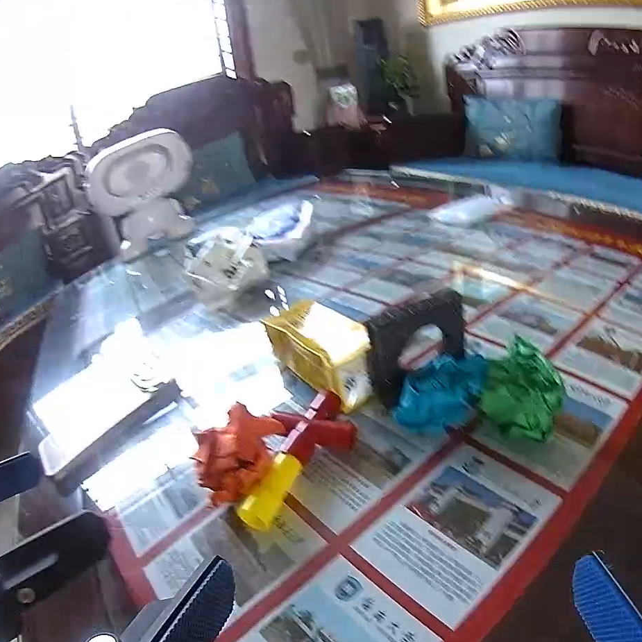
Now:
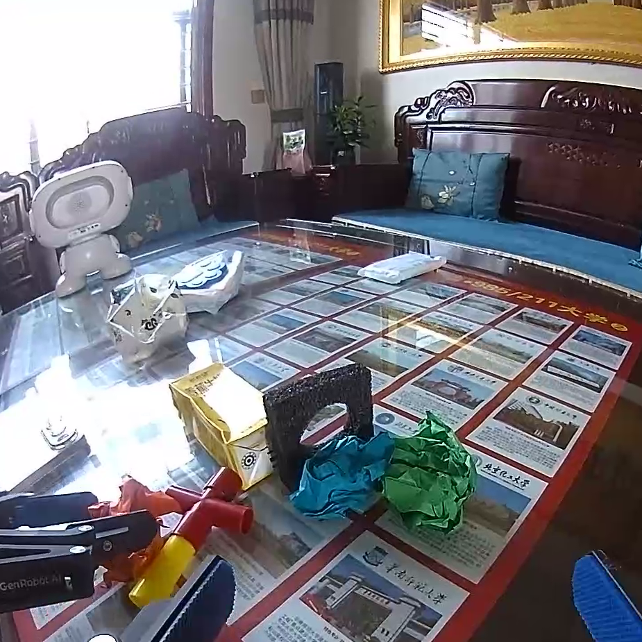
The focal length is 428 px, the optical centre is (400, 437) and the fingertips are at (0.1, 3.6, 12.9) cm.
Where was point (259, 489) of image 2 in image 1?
[359, 411]
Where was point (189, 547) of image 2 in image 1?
[297, 463]
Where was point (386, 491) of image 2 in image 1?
[484, 404]
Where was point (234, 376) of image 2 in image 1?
[327, 309]
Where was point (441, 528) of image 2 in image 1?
[534, 439]
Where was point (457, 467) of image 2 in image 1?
[547, 384]
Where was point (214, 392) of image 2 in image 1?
[308, 325]
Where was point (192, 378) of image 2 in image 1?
[284, 315]
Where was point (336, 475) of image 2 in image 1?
[438, 389]
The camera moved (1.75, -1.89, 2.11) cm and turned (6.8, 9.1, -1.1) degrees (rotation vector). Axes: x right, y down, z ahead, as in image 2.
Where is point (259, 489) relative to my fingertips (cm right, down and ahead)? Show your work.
Match in image 1: (359, 411)
Lens distortion: too large to triangulate
Depth by eye ~ 27.6 cm
Right of the camera ~ -9.5 cm
Down from the camera ~ 3.5 cm
Offset = (right, down, depth) - fingertips = (-9.5, 3.5, 27.6) - (0.1, 3.6, 12.9) = (-9.6, -0.1, 14.7) cm
Would closing now pinch that exact spot? no
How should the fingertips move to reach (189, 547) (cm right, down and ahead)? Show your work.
Match in image 1: (297, 463)
Lens distortion: too large to triangulate
Depth by eye ~ 21.4 cm
Right of the camera ~ -11.9 cm
Down from the camera ~ 6.2 cm
Offset = (right, down, depth) - fingertips = (-11.9, 6.2, 21.4) - (0.1, 3.6, 12.9) = (-12.0, 2.6, 8.5) cm
Would closing now pinch that exact spot? no
